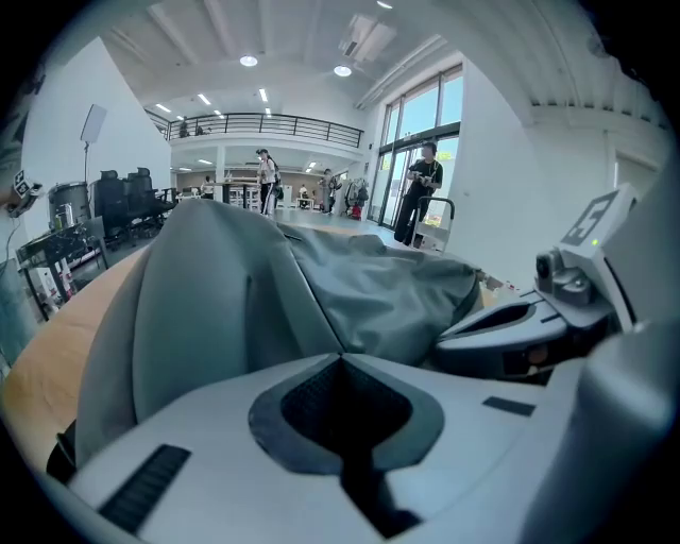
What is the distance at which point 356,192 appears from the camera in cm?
527.5

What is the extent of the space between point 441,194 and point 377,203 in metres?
2.467

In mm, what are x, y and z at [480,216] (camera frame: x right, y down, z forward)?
(2215, -878, 1922)

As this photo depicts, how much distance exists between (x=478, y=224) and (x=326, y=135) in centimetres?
571.3

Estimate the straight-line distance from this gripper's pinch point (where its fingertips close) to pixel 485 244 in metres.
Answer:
2.891

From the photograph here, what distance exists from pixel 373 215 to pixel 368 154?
2.190 meters

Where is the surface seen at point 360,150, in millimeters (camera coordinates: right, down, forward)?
(855, -4576, 5101)

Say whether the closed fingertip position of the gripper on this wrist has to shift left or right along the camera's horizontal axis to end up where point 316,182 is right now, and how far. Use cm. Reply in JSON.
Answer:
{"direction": "left", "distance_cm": 98.2}

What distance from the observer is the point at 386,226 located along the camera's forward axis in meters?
4.681

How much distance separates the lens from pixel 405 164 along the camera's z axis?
3.704 m

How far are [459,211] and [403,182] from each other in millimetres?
2187

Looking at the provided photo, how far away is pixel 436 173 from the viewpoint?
1.866 m

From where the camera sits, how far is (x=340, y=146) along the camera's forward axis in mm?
4934

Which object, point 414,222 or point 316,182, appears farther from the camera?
point 316,182

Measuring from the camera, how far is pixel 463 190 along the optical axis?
2.131 metres

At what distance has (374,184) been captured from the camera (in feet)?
16.738

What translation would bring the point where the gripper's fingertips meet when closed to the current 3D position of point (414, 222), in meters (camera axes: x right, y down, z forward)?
(1.049, -0.742, 1.912)

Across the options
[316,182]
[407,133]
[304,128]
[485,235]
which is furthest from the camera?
[316,182]

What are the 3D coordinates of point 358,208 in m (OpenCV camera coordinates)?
(0.743, -2.292, 5.476)

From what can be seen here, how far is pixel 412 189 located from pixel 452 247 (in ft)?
4.105

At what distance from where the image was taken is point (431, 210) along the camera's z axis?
2985mm

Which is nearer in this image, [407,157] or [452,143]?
[452,143]

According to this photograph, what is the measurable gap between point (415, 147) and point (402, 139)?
1.950ft

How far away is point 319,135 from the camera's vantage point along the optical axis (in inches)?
186.53

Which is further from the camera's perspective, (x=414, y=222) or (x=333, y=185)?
(x=333, y=185)

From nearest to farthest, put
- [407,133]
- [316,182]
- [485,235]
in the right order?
[485,235] < [407,133] < [316,182]
